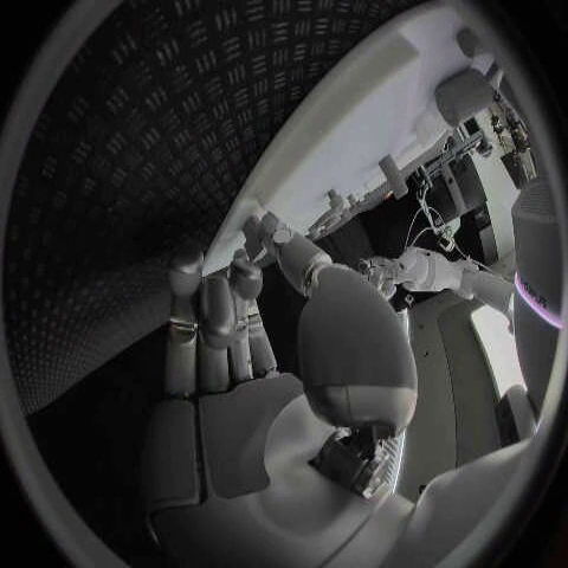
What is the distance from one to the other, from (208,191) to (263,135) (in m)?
0.037

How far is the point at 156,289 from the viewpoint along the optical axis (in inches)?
4.90

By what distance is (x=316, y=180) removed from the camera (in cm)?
9.5

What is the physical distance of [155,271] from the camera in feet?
0.334

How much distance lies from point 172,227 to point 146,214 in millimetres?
22

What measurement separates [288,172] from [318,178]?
0.031 metres

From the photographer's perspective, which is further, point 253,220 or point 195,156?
point 253,220

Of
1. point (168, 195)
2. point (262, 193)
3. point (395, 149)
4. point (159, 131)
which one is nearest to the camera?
point (159, 131)

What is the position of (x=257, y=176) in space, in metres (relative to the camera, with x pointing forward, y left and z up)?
(0.081, 0.012, 0.048)

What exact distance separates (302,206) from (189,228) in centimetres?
8.9

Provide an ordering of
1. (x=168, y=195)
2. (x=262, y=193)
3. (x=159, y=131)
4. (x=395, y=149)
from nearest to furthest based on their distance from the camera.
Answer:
(x=159, y=131) → (x=168, y=195) → (x=262, y=193) → (x=395, y=149)

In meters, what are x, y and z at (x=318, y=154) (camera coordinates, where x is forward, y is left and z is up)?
(0.068, -0.020, 0.051)

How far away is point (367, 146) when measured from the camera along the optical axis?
0.083 m

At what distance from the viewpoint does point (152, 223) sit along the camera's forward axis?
6.5 centimetres

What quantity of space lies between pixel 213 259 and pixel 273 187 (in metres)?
0.094

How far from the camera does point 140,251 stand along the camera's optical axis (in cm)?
7.3

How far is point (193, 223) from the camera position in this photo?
91mm

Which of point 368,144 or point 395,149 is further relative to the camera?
point 395,149

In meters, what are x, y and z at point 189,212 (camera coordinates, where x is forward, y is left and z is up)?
(0.080, 0.052, 0.033)

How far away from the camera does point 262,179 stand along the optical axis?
8.2cm

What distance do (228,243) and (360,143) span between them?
11.9 centimetres

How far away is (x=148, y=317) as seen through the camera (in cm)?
16.5

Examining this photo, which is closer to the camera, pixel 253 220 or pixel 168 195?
pixel 168 195
